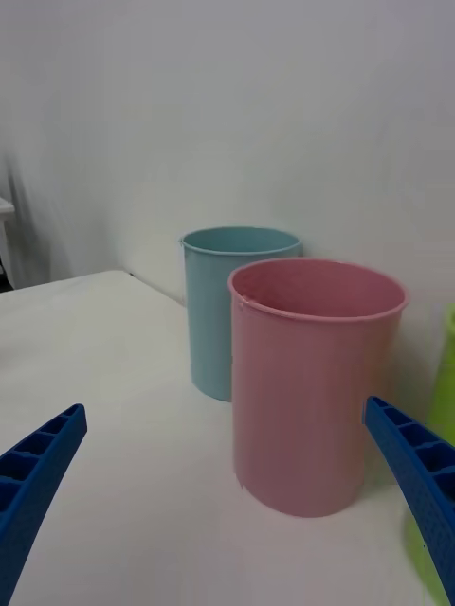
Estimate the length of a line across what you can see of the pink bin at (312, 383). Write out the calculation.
Real span ≈ 26.8 cm
Edge pixels: (265, 505), (325, 259)
Apparent span = √((325 − 265)² + (505 − 259)²) = 253 px
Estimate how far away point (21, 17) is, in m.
1.22
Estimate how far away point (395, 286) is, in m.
0.35
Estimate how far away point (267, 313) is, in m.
0.29
